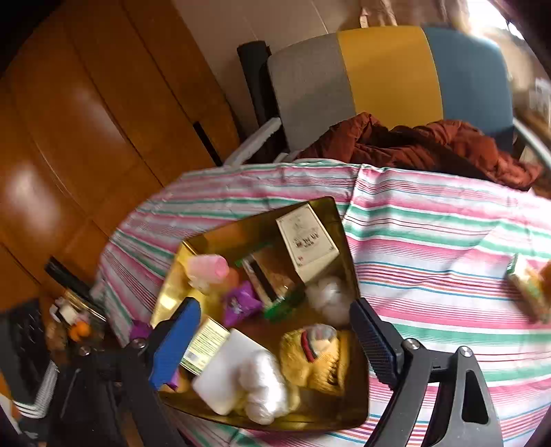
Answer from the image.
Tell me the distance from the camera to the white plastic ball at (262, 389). About 15.8 cm
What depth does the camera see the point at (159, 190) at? About 96.0 cm
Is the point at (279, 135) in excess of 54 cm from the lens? Yes
